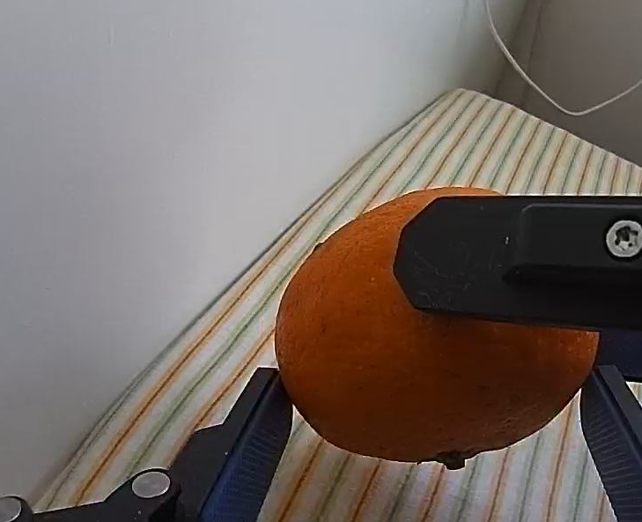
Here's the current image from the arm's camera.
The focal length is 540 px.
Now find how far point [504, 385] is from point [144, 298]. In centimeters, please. 10.8 centimetres
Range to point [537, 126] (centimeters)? 29.3 centimetres
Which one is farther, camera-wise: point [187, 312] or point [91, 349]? Point [187, 312]
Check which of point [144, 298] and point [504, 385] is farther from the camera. Point [144, 298]
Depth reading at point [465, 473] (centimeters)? 15.0 centimetres
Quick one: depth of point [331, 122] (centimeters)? 20.6 centimetres
